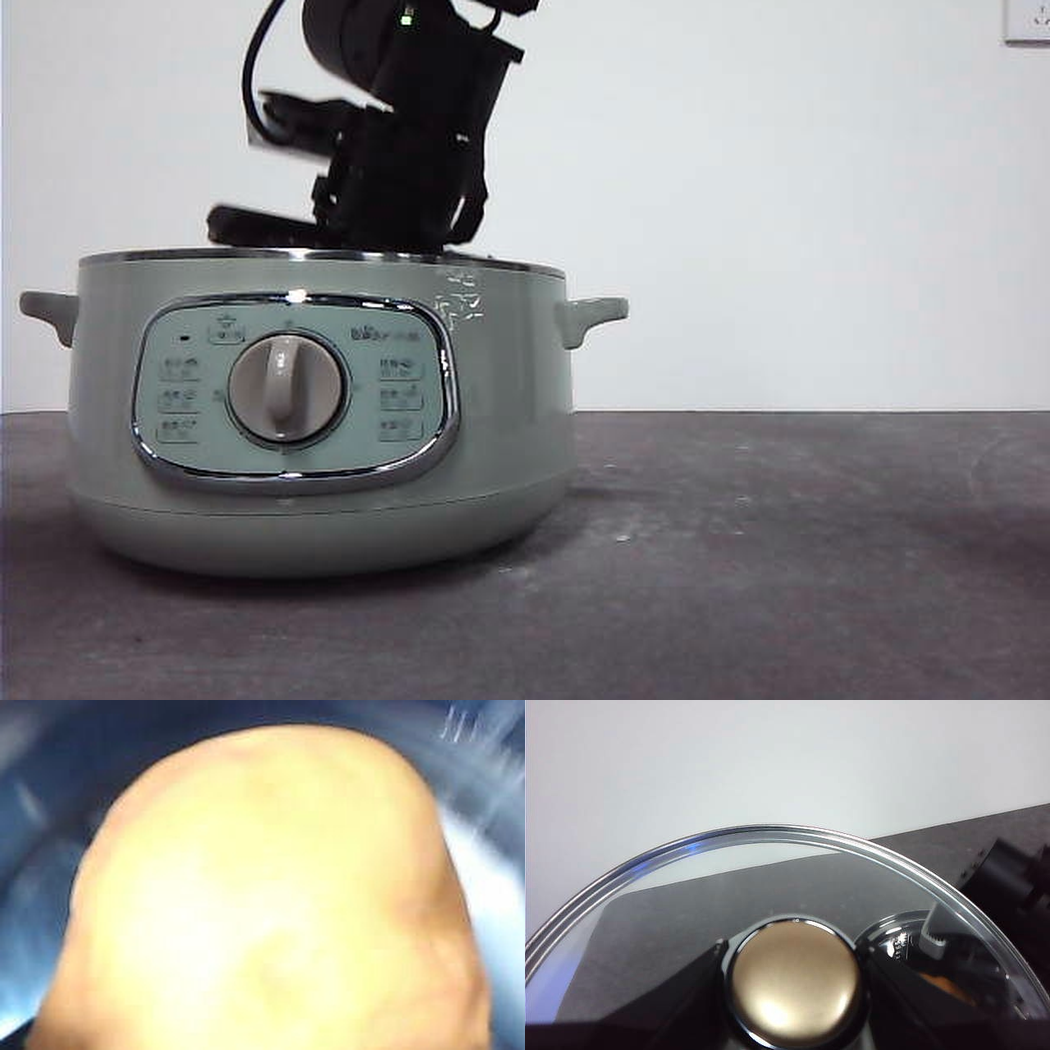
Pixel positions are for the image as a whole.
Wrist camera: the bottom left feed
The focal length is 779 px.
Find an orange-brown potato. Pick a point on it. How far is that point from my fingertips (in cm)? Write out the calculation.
Where the fingertips would meet: at (248, 1028), depth ≈ 13.4 cm
Orange-brown potato: at (260, 984), depth ≈ 8.9 cm
Ahead = object depth − fingertip depth = 8.9 − 13.4 = -4.5 cm
Right of the fingertips ≈ 0.1 cm
Down from the fingertips ≈ -1.4 cm
Straight-line distance = √(ahead² + right² + down²) = √((-4.5)² + 0.1² + (-1.4)²) = 4.7 cm
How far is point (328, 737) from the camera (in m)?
0.106
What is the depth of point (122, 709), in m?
0.169
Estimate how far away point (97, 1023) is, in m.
0.095
